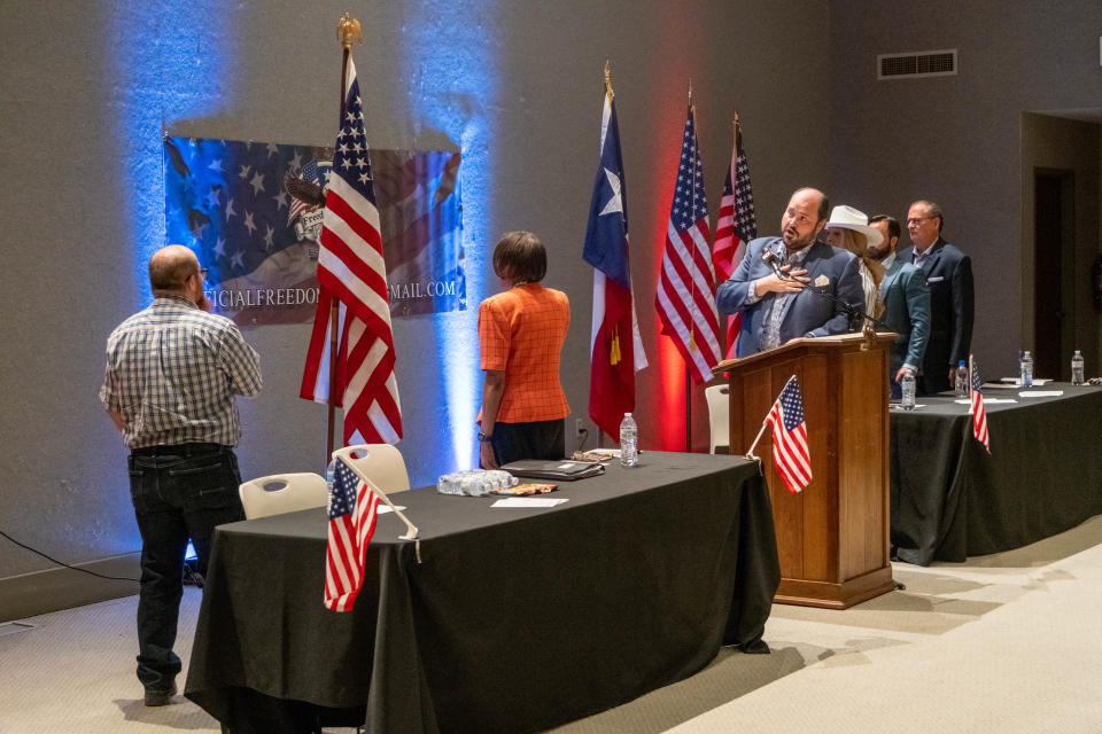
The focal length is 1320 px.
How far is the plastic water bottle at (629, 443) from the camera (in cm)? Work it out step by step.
Edges: (628, 412), (629, 467)
Real size ≈ 20.0 cm
Apparent size = √((629 − 628)² + (467 − 412)²) = 55 px
Depth = focal length × real size ÷ apparent size = 1320 × 20.0 ÷ 55 = 480.0 cm
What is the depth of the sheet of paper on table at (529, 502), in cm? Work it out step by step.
Edges: (494, 503), (566, 502)
Real size ≈ 22.3 cm
Apparent size = √((566 − 494)² + (503 − 502)²) = 72 px
Depth = focal length × real size ÷ apparent size = 1320 × 22.3 ÷ 72 = 408.8 cm
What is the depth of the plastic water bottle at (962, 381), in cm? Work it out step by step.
Edges: (962, 360), (961, 397)
Real size ≈ 20.2 cm
Apparent size = √((962 − 961)² + (397 − 360)²) = 37 px
Depth = focal length × real size ÷ apparent size = 1320 × 20.2 ÷ 37 = 720.6 cm
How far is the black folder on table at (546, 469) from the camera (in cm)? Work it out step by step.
Edges: (500, 469), (605, 469)
Real size ≈ 36.8 cm
Apparent size = 605 − 500 = 105 px
Depth = focal length × real size ÷ apparent size = 1320 × 36.8 ÷ 105 = 462.6 cm
